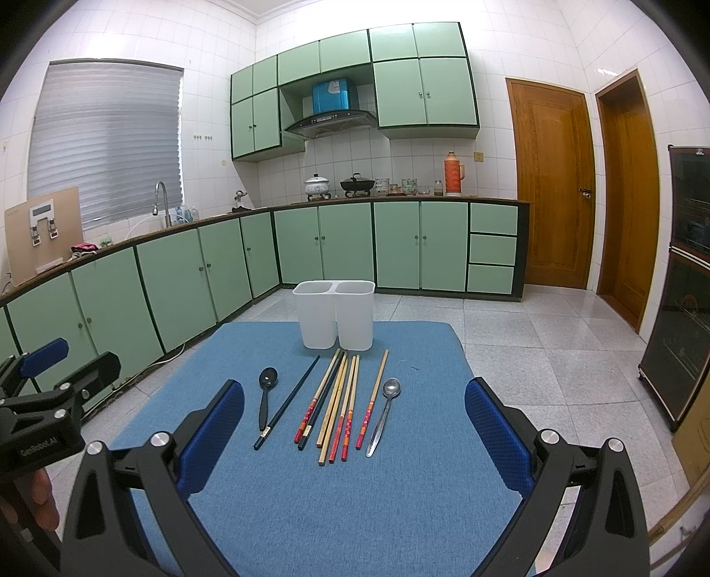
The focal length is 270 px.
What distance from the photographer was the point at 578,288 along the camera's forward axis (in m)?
2.071

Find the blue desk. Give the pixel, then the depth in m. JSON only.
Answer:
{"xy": [337, 511], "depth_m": 0.221}

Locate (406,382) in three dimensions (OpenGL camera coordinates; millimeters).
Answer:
(83, -131, -422)

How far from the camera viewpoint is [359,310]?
484 millimetres

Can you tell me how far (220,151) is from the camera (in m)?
2.147

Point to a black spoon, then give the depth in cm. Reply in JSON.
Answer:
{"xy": [265, 395], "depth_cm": 39.5}

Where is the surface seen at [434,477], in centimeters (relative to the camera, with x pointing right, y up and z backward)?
(9.0, -19.7, -25.1)

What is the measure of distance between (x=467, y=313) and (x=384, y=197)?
1035mm

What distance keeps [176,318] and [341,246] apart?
4.506 ft

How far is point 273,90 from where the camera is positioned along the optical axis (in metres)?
1.895

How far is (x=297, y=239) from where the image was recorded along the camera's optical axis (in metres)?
2.297

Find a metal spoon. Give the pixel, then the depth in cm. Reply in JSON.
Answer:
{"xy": [385, 411], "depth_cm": 35.9}

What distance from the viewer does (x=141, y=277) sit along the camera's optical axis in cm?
116.9

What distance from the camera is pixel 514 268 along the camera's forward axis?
5.833ft

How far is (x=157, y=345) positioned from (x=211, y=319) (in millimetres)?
466

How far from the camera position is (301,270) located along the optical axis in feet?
7.910

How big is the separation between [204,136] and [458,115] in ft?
7.221

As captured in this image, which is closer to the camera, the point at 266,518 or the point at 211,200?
the point at 266,518

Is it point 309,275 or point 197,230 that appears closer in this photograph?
point 197,230
